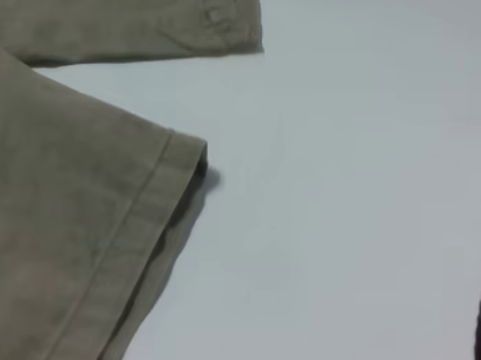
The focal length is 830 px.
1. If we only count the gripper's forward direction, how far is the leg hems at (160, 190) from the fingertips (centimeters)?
28.2 cm
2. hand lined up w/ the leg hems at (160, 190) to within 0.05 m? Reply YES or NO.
NO
